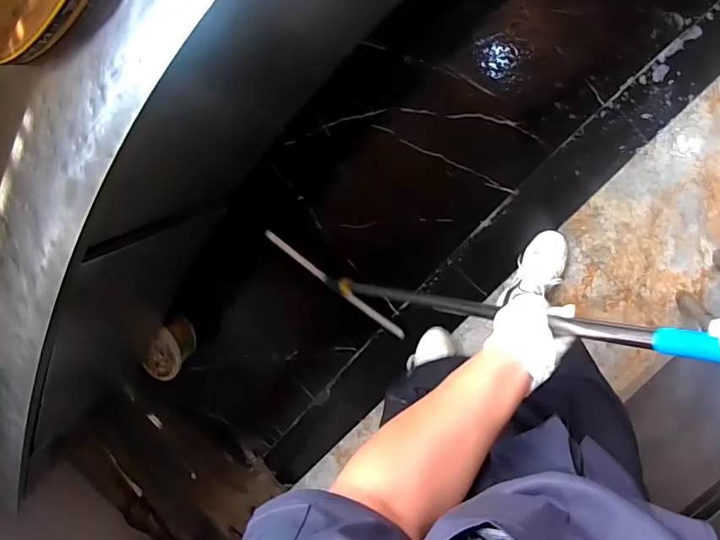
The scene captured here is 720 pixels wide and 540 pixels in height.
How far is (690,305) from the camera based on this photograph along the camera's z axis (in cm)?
122.2

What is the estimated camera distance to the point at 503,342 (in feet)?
1.747

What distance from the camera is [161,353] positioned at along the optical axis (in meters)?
1.537

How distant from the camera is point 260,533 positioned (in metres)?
0.315

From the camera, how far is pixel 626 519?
1.020 feet

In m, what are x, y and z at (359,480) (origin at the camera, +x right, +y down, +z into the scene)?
(-0.011, 0.159, 0.382)

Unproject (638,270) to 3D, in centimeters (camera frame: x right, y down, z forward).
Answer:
(74.0, 0.7, 125.4)

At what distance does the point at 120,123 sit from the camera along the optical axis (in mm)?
632

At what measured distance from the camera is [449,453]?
0.424 m

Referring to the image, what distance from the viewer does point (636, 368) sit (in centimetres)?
125.1

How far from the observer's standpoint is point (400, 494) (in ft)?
1.242

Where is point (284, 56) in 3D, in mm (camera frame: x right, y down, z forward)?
(-154, -354, 852)
